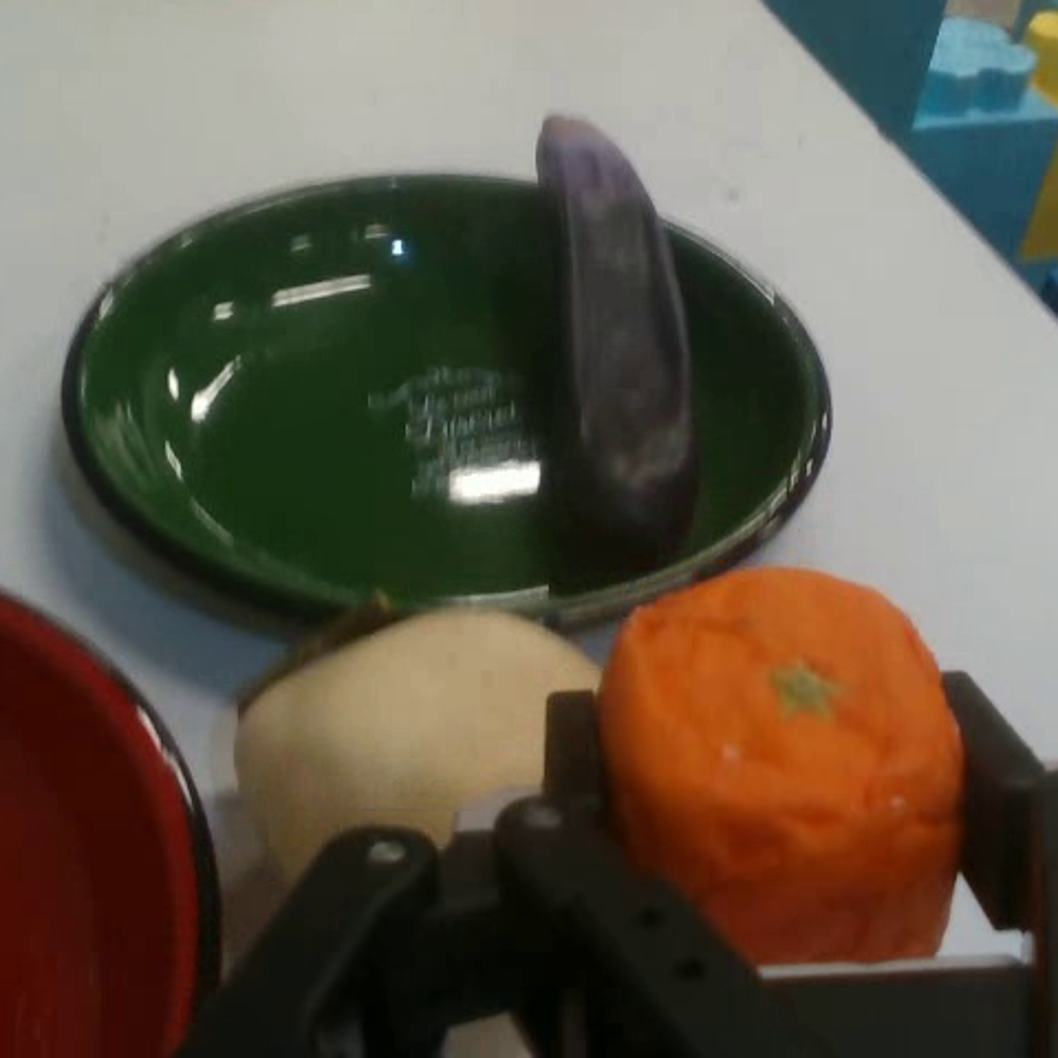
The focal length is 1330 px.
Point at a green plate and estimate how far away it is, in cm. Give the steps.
Pixel: (303, 395)
Endpoints: (65, 383), (827, 409)
Size in pixels = √((827 − 65)² + (409 − 383)²) = 762 px
Actual size ≈ 22.3 cm
Depth = focal length × actual size ÷ size in pixels = 1330 × 22.3 ÷ 762 = 38.9 cm
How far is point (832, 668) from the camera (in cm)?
16.8
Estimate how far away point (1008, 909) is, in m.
0.152
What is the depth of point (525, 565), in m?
0.384
